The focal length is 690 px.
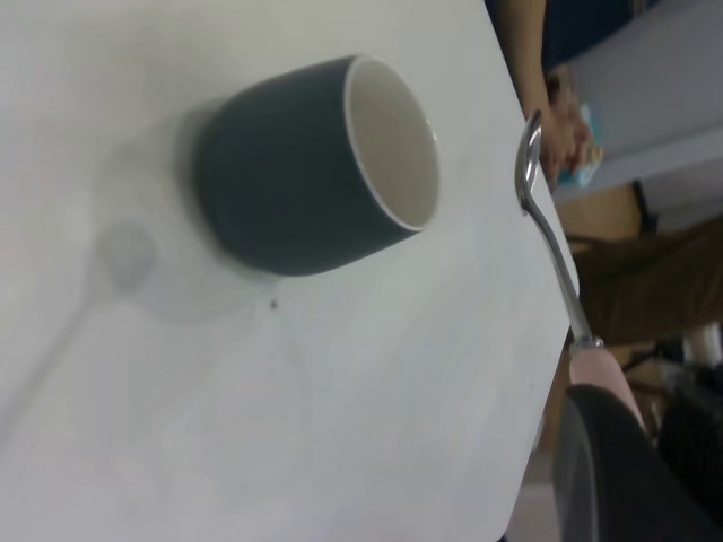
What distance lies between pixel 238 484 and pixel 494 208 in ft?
1.360

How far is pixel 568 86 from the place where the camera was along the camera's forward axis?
132.4cm

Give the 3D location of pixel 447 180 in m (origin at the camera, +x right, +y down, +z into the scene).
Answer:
(0.065, -0.082, 0.571)

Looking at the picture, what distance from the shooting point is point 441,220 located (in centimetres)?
54.2

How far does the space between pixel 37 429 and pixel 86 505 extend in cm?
3.3

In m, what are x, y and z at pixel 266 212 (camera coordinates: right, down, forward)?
(-0.044, -0.029, 0.297)

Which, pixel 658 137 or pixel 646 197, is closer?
pixel 658 137

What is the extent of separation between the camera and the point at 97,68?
28.7 centimetres

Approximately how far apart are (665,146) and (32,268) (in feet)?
4.967

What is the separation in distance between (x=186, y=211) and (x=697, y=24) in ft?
4.440

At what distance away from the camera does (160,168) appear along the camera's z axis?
0.996 feet

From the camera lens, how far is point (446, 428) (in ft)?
1.571

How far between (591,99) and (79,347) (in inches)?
56.62

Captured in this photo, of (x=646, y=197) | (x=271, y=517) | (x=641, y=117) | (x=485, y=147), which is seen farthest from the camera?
(x=646, y=197)

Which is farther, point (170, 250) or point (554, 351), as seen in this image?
point (554, 351)

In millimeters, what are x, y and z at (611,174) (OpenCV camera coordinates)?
(555, -241, 1596)

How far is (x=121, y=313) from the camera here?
0.891ft

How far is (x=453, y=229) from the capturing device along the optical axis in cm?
55.8

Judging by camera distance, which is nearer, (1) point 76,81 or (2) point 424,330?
(1) point 76,81

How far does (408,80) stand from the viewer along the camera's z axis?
21.39 inches

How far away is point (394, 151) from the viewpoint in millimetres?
324

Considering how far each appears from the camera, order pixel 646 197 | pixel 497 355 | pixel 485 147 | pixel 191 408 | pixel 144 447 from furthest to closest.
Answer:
pixel 646 197, pixel 485 147, pixel 497 355, pixel 191 408, pixel 144 447

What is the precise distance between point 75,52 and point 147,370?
0.131 m
